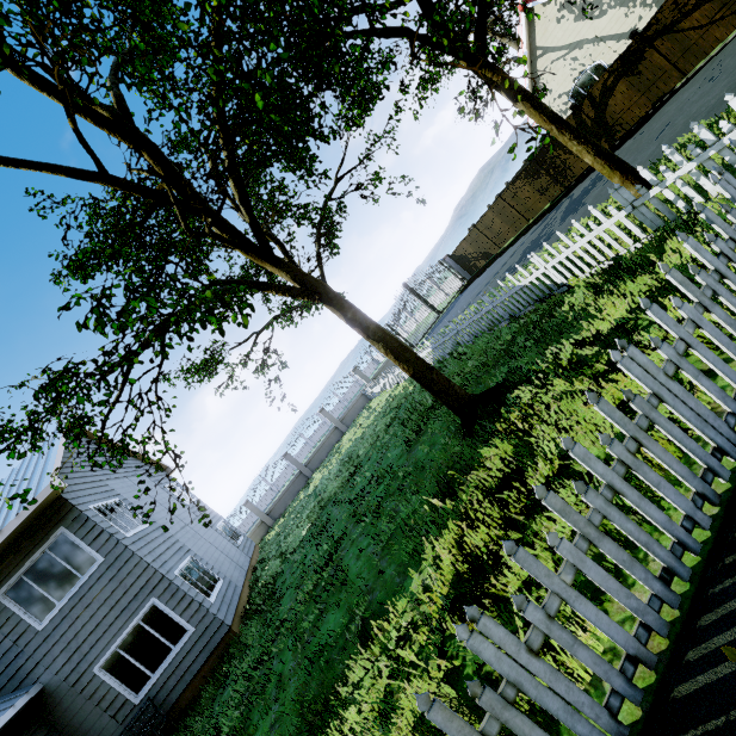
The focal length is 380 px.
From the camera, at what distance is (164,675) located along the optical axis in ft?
31.5

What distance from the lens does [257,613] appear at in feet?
33.9

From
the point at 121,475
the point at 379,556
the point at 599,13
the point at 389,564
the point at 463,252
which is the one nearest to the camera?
the point at 389,564

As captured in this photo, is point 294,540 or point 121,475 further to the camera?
point 121,475

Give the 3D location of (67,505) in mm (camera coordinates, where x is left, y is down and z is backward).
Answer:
(7916, 3614, -9931)

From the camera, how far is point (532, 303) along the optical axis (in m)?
8.70

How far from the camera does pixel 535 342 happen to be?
23.8 feet

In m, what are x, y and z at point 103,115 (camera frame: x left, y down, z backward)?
(3.96, -3.78, -5.70)

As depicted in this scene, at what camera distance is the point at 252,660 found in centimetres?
796

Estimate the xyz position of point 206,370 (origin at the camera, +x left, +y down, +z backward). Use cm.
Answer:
(800, 12, -1888)

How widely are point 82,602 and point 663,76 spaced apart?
79.2 feet

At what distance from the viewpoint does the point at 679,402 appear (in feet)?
8.67

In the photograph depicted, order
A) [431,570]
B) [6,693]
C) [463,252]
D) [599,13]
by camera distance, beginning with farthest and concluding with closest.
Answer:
[463,252]
[599,13]
[6,693]
[431,570]

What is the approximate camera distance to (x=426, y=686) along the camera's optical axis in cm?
307

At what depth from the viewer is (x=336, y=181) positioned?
57.4 feet

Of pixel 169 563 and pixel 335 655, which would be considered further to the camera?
pixel 169 563

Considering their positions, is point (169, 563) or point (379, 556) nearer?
point (379, 556)

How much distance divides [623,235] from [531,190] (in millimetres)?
15847

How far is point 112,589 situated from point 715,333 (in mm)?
12940

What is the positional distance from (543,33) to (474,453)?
2093 centimetres

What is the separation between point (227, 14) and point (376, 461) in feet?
31.1

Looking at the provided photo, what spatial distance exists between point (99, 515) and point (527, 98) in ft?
47.1

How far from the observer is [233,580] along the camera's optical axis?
43.1ft
